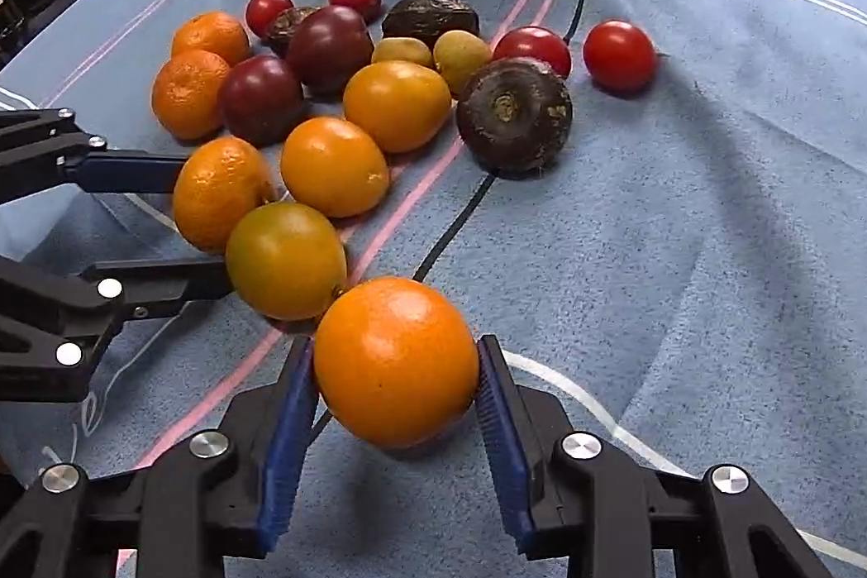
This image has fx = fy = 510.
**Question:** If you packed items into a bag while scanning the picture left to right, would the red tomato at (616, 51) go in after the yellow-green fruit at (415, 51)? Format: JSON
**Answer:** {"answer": "yes"}

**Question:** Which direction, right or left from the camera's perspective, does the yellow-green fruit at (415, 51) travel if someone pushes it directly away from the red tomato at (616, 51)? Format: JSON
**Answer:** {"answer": "left"}

